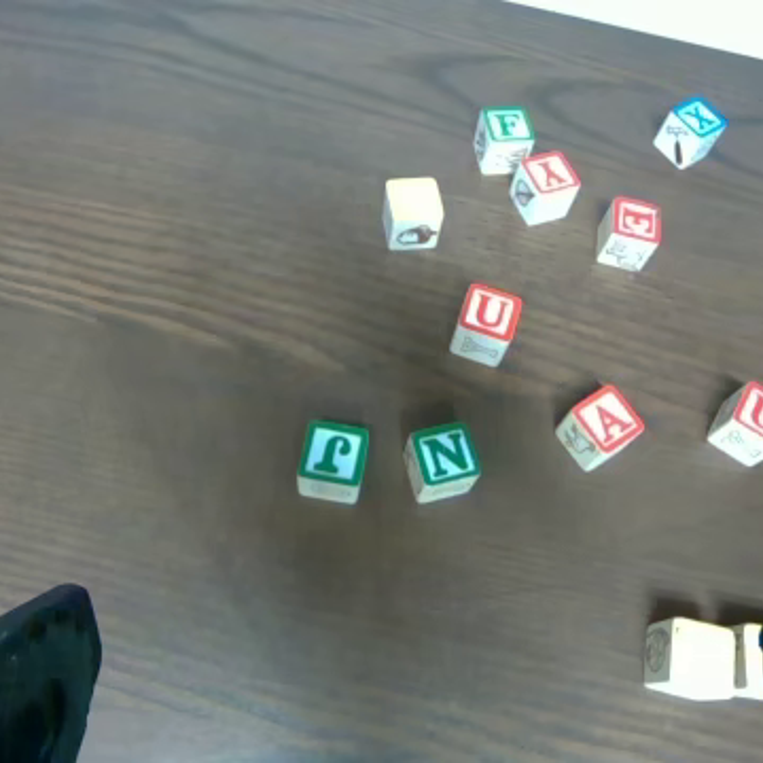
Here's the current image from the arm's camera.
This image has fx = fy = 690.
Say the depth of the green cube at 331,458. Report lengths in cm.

Roughly 33.0 cm.

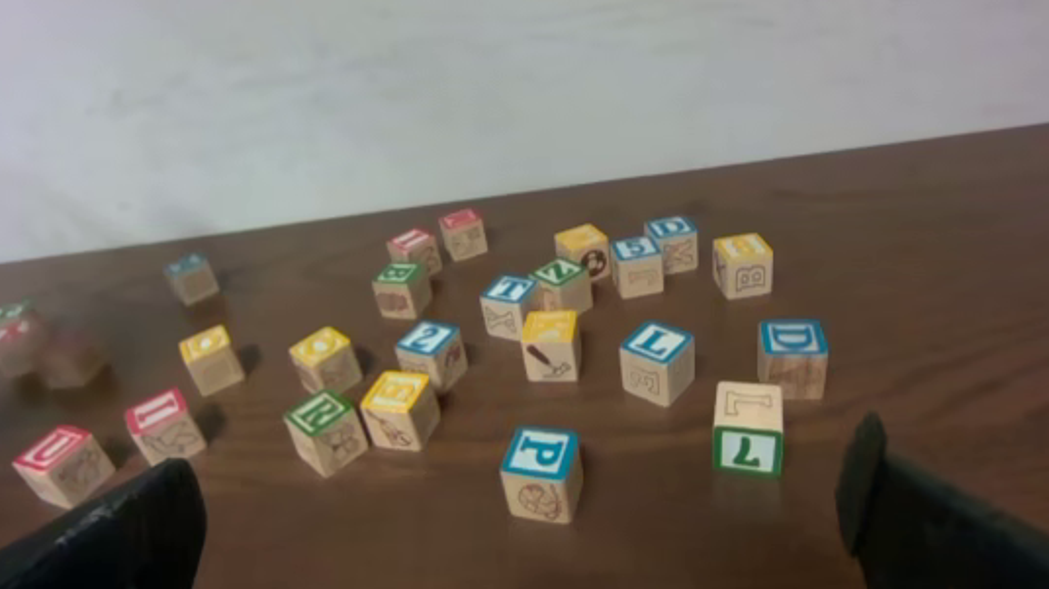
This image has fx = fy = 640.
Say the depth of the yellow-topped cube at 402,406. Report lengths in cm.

Roughly 33.2 cm.

